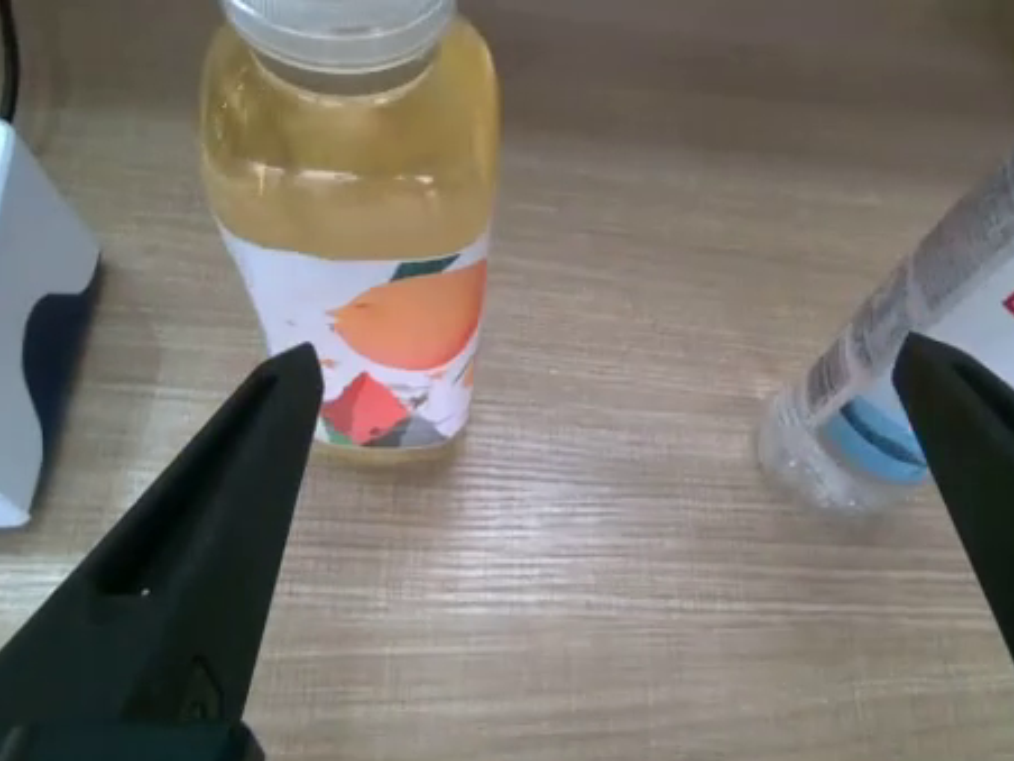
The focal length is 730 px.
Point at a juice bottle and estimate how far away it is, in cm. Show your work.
Position in the image: (353, 225)
Edges: (220, 228), (490, 228)
Size in the image = 490 − 220 = 270 px
Physical size ≈ 6.0 cm
Distance = focal length × physical size / size in the image = 730 × 6.0 / 270 = 16.2 cm
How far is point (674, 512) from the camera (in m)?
0.289
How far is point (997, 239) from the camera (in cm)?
17.8
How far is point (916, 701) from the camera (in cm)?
27.3
